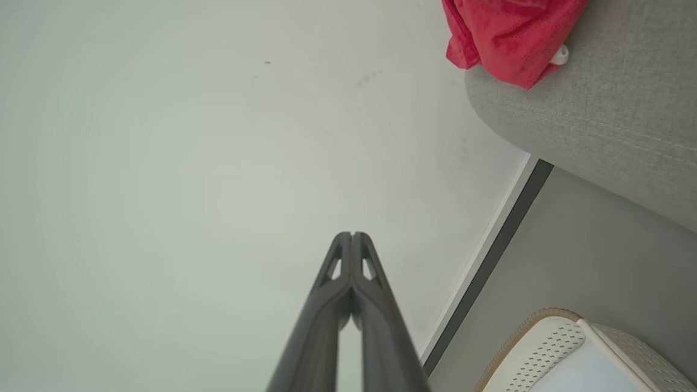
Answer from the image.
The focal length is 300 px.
In this photo, does the spot at (x=54, y=43) lie less than 9 inches from the point the shot was taken from?
no
How far away does the spot at (x=330, y=31) sit from the point where this was shot?
19.3 inches
What is the Euclidean distance between the spot at (x=380, y=127) and the spot at (x=243, y=28)?
10.6 inches
Depth estimate for the spot at (x=42, y=215), please.
22.5 inches
Camera-to-spot at (x=380, y=127) range?
21.6 inches
